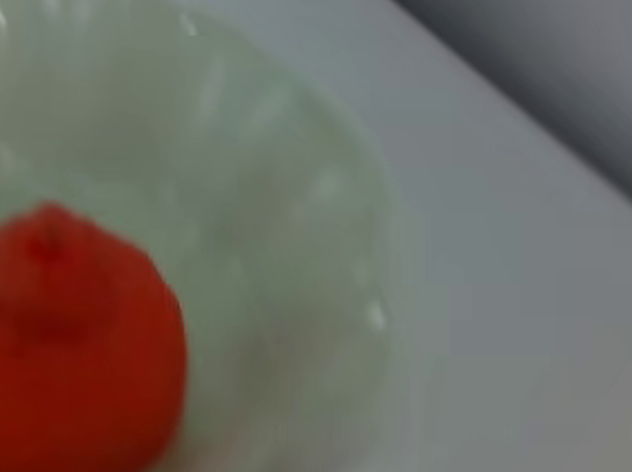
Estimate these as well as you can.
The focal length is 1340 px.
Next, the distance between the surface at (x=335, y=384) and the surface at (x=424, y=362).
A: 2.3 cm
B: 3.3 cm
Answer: B
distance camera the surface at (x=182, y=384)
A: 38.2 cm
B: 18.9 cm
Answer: A
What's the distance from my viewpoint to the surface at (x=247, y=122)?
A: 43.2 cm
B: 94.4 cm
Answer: A
